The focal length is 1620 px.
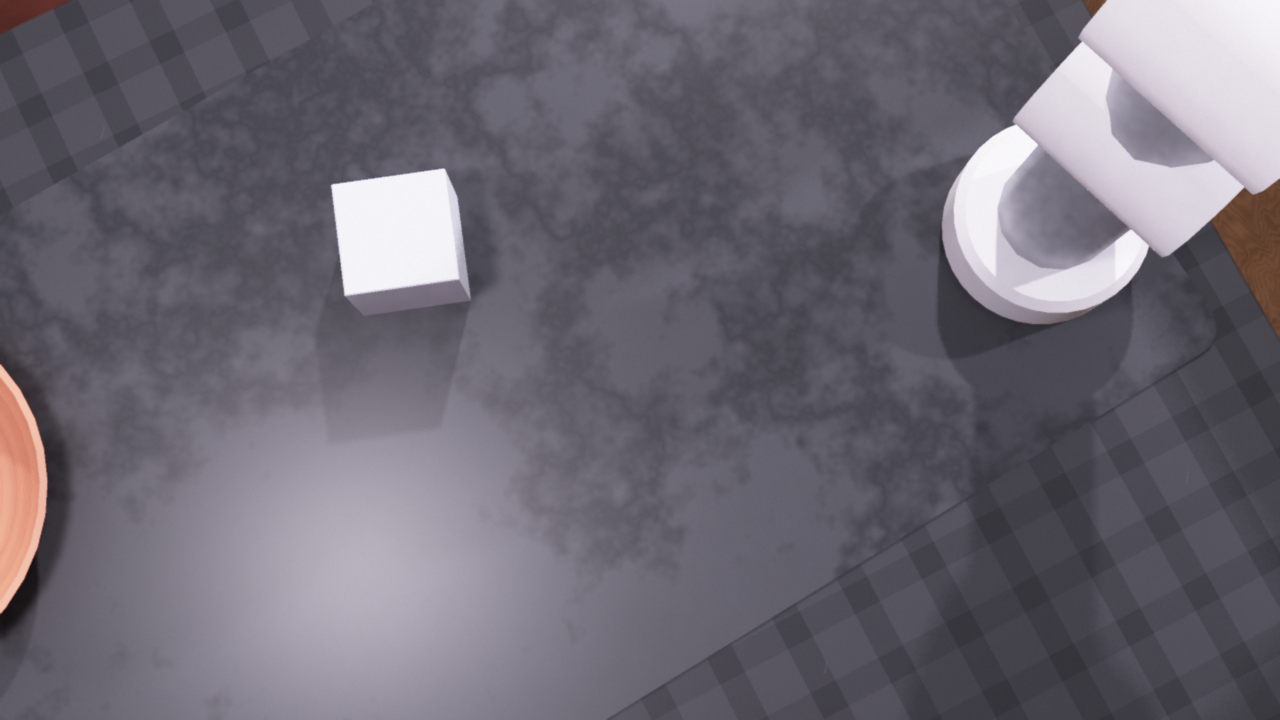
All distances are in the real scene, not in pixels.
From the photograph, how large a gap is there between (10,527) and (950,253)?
40.7 cm

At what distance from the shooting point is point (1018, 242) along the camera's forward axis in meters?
0.650

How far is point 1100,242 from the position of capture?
2.001 ft

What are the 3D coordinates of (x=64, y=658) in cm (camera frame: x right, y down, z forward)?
(-23.8, 12.4, 67.1)

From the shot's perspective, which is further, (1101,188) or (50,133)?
(50,133)

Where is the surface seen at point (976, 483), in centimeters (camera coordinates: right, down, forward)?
(14.2, 5.2, 68.1)

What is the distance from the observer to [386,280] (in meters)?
0.647

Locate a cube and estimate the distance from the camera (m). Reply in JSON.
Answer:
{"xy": [400, 242], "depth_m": 0.650}

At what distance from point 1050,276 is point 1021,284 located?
0.012 metres

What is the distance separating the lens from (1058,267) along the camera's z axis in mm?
656

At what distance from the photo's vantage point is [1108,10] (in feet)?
1.463

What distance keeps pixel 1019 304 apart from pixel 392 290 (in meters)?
0.255

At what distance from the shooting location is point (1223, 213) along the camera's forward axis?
3.500 feet

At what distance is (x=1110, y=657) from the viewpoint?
2.204 feet

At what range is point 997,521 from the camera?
2.231ft

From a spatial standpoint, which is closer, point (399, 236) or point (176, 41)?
point (399, 236)

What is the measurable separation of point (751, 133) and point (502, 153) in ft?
0.356

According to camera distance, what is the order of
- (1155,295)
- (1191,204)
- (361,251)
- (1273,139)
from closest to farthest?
(1273,139), (1191,204), (361,251), (1155,295)
